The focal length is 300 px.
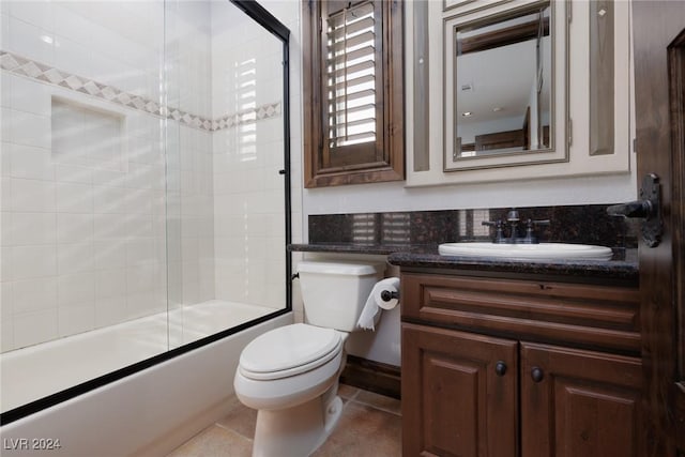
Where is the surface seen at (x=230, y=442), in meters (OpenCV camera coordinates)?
(-0.49, 0.93, 1.31)

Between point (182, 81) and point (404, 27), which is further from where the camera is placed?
point (182, 81)

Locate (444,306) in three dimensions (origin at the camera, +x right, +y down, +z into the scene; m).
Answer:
(0.32, 0.24, 0.94)

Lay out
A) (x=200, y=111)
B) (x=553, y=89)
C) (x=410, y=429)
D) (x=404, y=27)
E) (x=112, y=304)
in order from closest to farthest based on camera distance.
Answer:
(x=410, y=429) → (x=553, y=89) → (x=404, y=27) → (x=112, y=304) → (x=200, y=111)

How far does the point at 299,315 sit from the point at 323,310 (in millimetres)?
498

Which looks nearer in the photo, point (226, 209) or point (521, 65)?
point (521, 65)

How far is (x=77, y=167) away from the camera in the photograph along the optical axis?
172 centimetres

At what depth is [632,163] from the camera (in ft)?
3.75

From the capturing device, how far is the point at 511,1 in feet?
4.29

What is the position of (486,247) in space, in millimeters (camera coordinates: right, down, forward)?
(519, 69, 1090)

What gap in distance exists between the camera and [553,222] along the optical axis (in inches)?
49.2

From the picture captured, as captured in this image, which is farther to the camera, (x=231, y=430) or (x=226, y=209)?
(x=226, y=209)

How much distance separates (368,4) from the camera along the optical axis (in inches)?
64.3

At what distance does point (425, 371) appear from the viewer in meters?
0.96

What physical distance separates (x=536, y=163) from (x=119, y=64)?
238 cm

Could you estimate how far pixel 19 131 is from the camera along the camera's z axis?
1.49m

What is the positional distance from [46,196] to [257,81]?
140 centimetres

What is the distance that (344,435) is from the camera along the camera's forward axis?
136 cm

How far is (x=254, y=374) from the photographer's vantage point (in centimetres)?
105

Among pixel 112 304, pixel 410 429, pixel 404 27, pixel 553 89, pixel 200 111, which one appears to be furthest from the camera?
pixel 200 111

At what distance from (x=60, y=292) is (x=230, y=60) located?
1843 millimetres

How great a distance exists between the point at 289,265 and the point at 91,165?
130cm

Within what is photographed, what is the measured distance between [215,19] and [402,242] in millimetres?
2104
